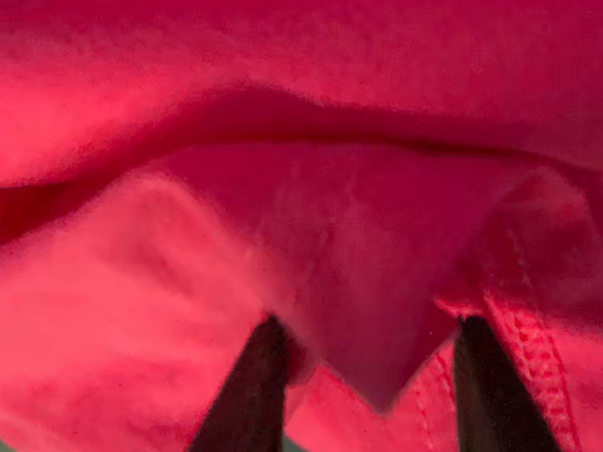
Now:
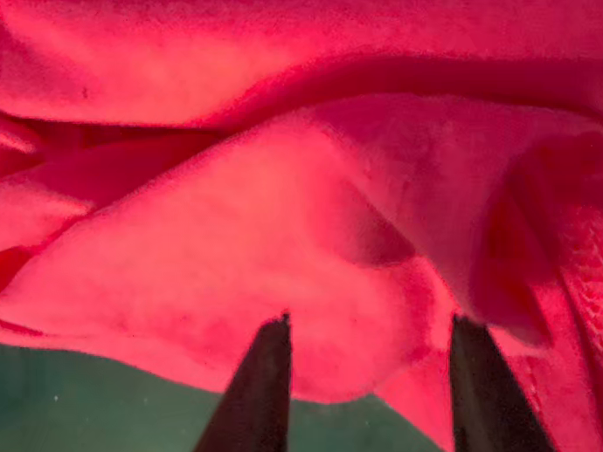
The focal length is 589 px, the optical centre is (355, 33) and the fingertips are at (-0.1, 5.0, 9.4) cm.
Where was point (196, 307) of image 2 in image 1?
[58, 379]
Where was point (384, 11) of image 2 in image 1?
[253, 51]
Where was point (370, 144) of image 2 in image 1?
[257, 208]
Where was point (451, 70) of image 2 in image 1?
[350, 116]
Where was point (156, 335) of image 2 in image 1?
[14, 410]
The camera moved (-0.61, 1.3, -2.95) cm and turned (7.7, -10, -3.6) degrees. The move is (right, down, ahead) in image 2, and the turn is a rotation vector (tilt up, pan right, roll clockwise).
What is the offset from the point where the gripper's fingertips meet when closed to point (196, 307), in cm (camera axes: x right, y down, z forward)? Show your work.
Same point in image 1: (58, 379)
Lens distortion: small
With the camera's turn undone = (58, 379) rotated by (-7.7, 10, 3.6) degrees = (135, 446)
Parallax in y = 446 - 307 = 139 px
Pixels from centre = 446 - 33 = 413 px
Depth = (focal length × move down - pixels from centre × move ahead) / parallax = (589 × 1.3 - 413 × (-2.95)) / 139 = (765.7 - (-1218.35)) / 139 = 1984.05 / 139 = 14.3 cm
Right of the camera ≈ -3.9 cm
Down from the camera ≈ 6.3 cm
From the fingertips = (right, down, depth) - fingertips = (-3.9, 6.3, 14.3) - (-0.1, 5.0, 9.4) = (-3.8, 1.3, 4.9) cm
Is that point where the fingertips would close? no
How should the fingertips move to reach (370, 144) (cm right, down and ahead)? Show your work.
Same point in image 1: (257, 208)
Lens distortion: small
With the camera's turn undone = (257, 208) rotated by (-7.7, 10, 3.6) degrees = (345, 291)
Parallax in y = 291 - 144 = 147 px
Pixels from centre = 291 - 33 = 258 px
Depth = (focal length × move down - pixels from centre × move ahead) / parallax = (589 × 1.3 - 258 × (-2.95)) / 147 = (765.7 - (-761.1)) / 147 = 1526.8 / 147 = 10.4 cm
Right of the camera ≈ 0.3 cm
Down from the camera ≈ 1.8 cm
From the fingertips = (right, down, depth) - fingertips = (0.3, 1.8, 10.4) - (-0.1, 5.0, 9.4) = (0.4, -3.2, 1.0) cm
Is that point where the fingertips would close? no
